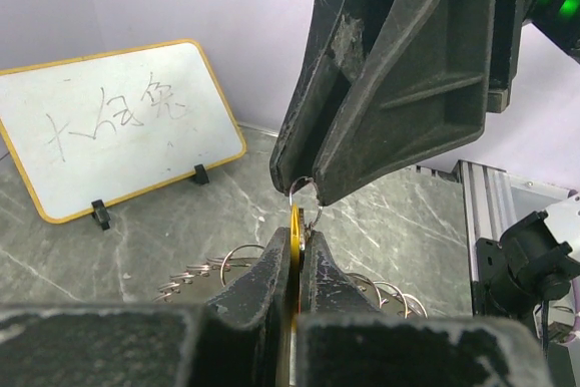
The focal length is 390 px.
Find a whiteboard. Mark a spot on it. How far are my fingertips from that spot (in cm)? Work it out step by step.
Where the fingertips would meet: at (322, 242), depth ≈ 14.9 cm
Whiteboard: at (110, 127), depth ≈ 55.2 cm
Forward = object depth - fingertip depth = 55.2 - 14.9 = 40.3 cm
Right of the fingertips ≈ -29.7 cm
Down from the fingertips ≈ -11.1 cm
Distance = √(forward² + right² + down²) = √(40.3² + (-29.7)² + (-11.1)²) = 51.3 cm
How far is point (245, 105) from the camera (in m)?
0.766
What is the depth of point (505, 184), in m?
0.730
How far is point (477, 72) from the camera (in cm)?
14.6
